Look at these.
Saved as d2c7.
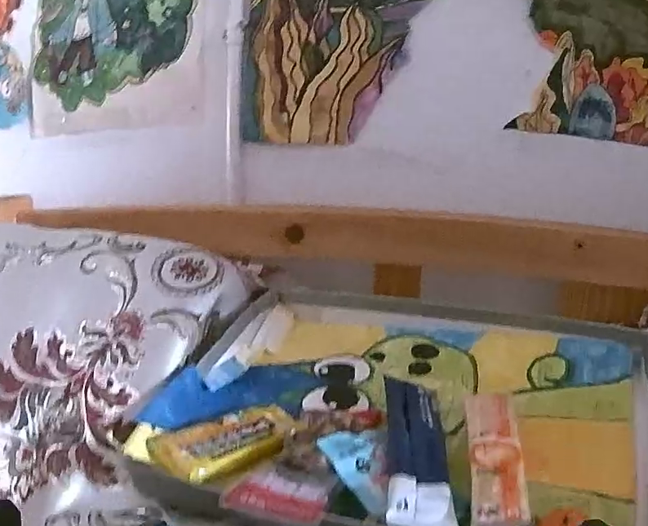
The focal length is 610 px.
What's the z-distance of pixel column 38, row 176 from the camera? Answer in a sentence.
From the look of it, pixel column 38, row 176 is 0.769 m from the camera.
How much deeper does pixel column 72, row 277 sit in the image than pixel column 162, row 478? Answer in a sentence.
Along the optical axis, pixel column 72, row 277 is offset behind pixel column 162, row 478 by 0.146 m.
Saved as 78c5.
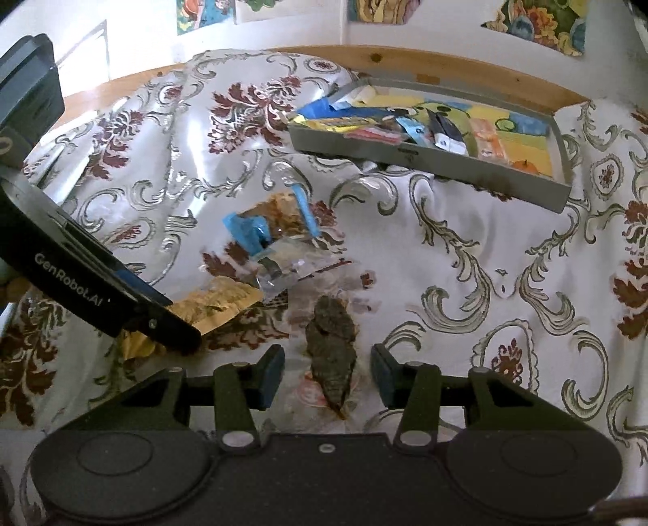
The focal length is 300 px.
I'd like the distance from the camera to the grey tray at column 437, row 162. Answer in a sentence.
The photo places the grey tray at column 437, row 162 at a depth of 0.286 m.
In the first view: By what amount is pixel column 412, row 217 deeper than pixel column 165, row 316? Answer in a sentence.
Along the optical axis, pixel column 412, row 217 is offset behind pixel column 165, row 316 by 0.078 m.
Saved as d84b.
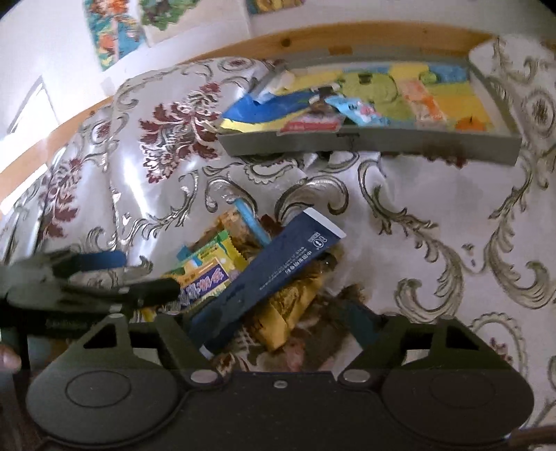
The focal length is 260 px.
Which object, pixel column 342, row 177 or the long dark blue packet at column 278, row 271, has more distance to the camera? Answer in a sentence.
From the camera's viewpoint, the farther of pixel column 342, row 177 and the long dark blue packet at column 278, row 271 is pixel column 342, row 177.
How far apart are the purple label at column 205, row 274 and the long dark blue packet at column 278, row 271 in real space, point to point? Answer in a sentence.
The segment joining the purple label at column 205, row 274 and the long dark blue packet at column 278, row 271 has a length of 0.068 m.
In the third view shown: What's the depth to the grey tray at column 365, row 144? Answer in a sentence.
The range from the camera to the grey tray at column 365, row 144 is 0.234 m.
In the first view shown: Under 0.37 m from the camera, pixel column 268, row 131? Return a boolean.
False
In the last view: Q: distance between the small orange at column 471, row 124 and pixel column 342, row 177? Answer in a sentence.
The vector from the small orange at column 471, row 124 to pixel column 342, row 177 has a length of 0.146 m.
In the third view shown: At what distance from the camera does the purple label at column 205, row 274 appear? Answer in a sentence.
The z-distance from the camera to the purple label at column 205, row 274 is 0.213 m.
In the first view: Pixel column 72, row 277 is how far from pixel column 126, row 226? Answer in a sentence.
Pixel column 72, row 277 lies at a distance from pixel column 126, row 226 of about 0.153 m.
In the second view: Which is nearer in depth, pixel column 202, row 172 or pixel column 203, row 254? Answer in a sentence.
Of pixel column 203, row 254 and pixel column 202, row 172, the one nearer the lens is pixel column 203, row 254.
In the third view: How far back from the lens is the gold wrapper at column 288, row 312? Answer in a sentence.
Relative to the camera, the gold wrapper at column 288, row 312 sits at a depth of 0.189 m.
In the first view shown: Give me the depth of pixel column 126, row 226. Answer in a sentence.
The camera's distance to pixel column 126, row 226 comes out to 0.666 m.
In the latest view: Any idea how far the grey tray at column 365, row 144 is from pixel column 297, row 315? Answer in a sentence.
The Euclidean distance from the grey tray at column 365, row 144 to pixel column 297, row 315 measures 0.172 m.
